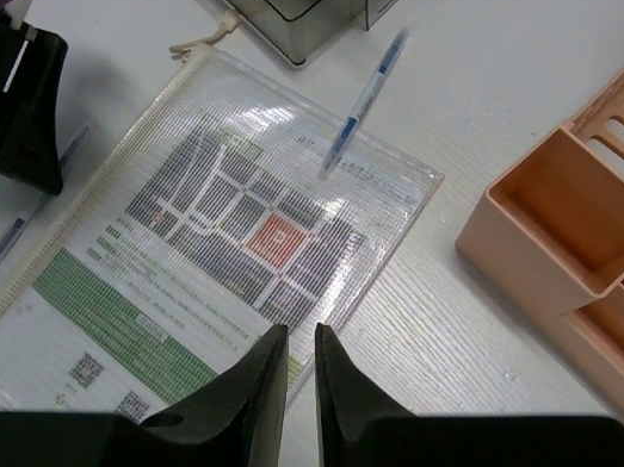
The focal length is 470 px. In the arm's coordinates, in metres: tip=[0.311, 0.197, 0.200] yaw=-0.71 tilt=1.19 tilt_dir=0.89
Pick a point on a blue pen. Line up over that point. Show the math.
Blue pen: at (375, 83)
Going straight down, the gripper lands at: (330, 385)
Error right in the image ~ 0.036 m
Error up in the image ~ 0.236 m
Image right, in the arm's axes = (cos(yaw), sin(yaw)) = (cos(-0.71), sin(-0.71)) = (0.758, -0.652)
Image up, in the arm's axes = (-sin(yaw), cos(yaw)) = (0.652, 0.758)
Move = error right * image right + error up * image up = 0.036 * (0.758, -0.652) + 0.236 * (0.652, 0.758) = (0.181, 0.155) m
Goal = tip + move = (0.311, 0.197) + (0.181, 0.155) = (0.492, 0.352) m
Distance to move = sqrt(0.181**2 + 0.155**2) = 0.238 m
Lined up already (within 0.02 m)? 0.238 >= 0.02, so no
